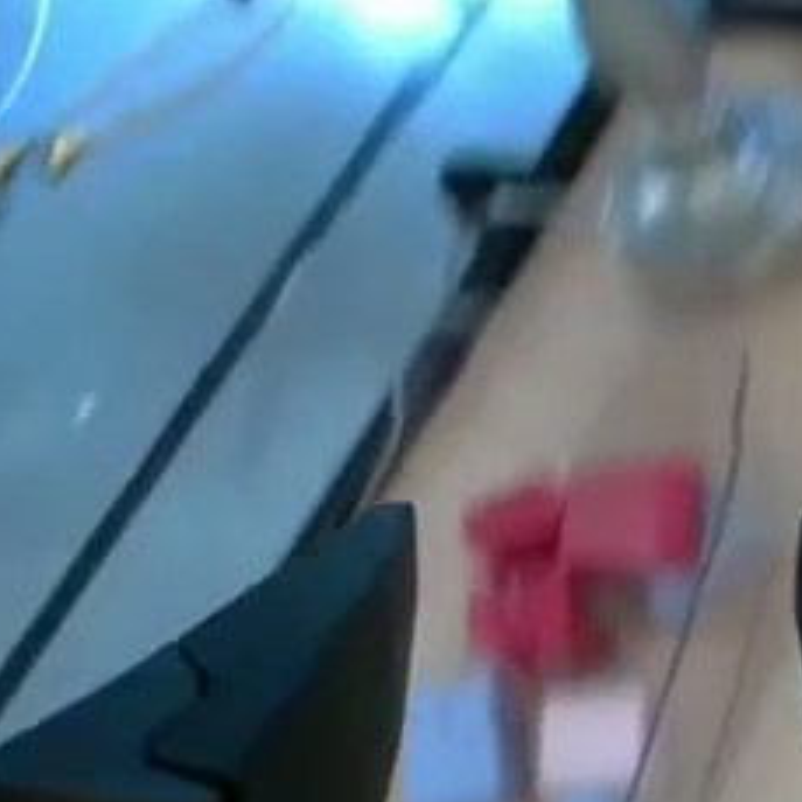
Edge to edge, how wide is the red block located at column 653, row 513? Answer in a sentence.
The real-world width of the red block located at column 653, row 513 is close to 0.059 metres.
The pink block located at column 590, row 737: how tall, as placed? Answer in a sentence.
The pink block located at column 590, row 737 stands 0.032 metres high.
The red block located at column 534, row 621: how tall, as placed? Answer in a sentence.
The red block located at column 534, row 621 stands 0.060 metres high.
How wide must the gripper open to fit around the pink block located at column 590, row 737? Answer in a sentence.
The pink block located at column 590, row 737 is approximately 0.043 metres in width.
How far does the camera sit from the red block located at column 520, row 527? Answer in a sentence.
The depth of the red block located at column 520, row 527 is 0.491 metres.
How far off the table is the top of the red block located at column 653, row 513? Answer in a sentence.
The top of the red block located at column 653, row 513 is 0.058 metres above the table.
